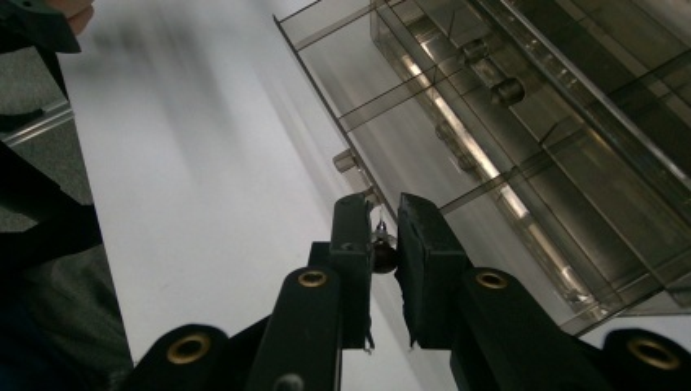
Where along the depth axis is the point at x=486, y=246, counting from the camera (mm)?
213 mm
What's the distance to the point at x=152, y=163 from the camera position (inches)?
10.4 in
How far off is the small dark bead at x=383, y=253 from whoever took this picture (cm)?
8.9 cm
